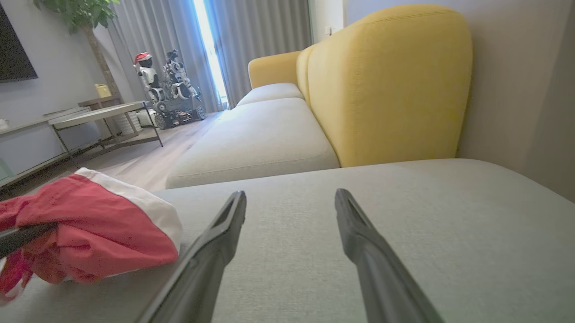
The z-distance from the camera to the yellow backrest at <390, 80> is 20.2 inches.
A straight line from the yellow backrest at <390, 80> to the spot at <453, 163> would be 9.2 inches long.
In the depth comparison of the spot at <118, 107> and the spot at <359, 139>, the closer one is the spot at <359, 139>.
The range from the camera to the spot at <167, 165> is 70.4 inches.
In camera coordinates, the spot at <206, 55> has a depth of 136.0 inches.
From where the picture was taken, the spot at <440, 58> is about 19.3 inches away.
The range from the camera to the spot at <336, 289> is 9.1 inches.
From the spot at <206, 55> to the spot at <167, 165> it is 98.7 inches.
